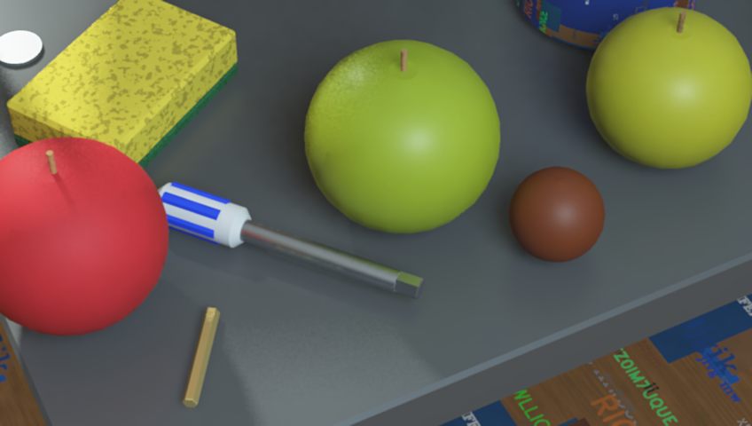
A gripper closing on the ball needs an opening of about 0.038m.
